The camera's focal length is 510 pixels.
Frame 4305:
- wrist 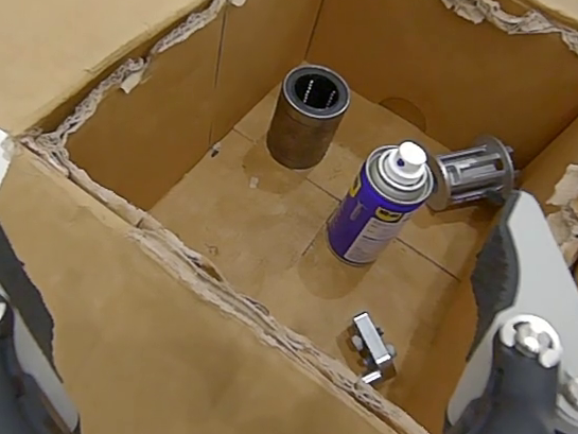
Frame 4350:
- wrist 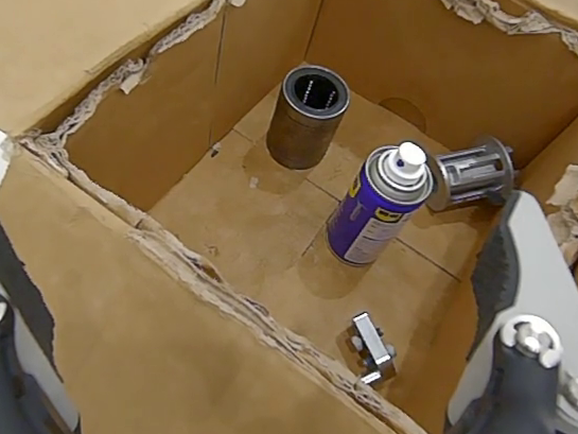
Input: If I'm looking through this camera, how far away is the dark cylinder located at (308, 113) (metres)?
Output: 0.358 m
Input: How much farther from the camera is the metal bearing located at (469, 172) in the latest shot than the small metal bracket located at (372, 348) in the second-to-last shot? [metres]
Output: 0.065 m
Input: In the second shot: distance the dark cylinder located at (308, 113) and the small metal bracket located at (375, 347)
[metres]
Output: 0.162 m
